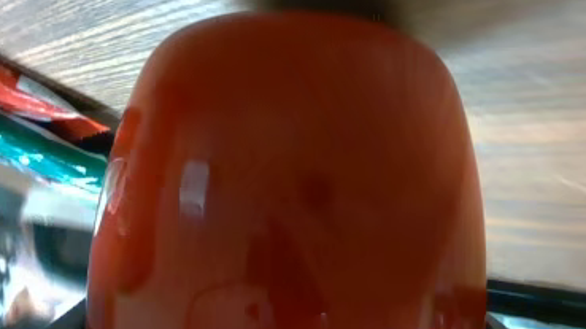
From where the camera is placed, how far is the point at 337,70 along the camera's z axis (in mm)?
68

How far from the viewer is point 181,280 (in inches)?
2.57

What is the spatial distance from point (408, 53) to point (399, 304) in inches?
1.38

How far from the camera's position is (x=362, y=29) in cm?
7.3

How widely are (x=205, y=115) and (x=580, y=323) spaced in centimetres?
28.0

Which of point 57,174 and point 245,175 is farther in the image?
point 57,174

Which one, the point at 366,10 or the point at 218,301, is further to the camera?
the point at 366,10

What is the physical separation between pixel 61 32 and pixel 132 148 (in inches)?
2.96

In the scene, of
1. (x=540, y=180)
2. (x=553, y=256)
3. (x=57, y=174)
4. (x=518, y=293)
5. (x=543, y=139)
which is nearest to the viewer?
(x=543, y=139)

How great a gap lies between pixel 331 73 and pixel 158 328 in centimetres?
3.9

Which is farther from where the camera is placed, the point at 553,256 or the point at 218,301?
the point at 553,256

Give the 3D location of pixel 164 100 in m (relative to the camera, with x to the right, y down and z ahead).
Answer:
(-0.018, -0.009, 0.072)

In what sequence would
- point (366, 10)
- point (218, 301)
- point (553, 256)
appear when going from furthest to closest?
point (553, 256)
point (366, 10)
point (218, 301)

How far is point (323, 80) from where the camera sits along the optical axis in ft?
0.22

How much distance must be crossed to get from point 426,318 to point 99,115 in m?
0.16

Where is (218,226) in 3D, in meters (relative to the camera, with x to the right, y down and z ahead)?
(-0.009, 0.008, 0.065)

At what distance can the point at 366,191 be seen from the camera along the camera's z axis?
0.07 m

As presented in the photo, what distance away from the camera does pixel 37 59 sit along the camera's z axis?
0.507 feet

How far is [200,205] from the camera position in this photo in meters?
0.07

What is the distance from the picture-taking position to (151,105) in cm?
7.4

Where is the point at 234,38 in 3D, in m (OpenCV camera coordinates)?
(-0.008, -0.018, 0.071)

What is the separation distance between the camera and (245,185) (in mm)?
65
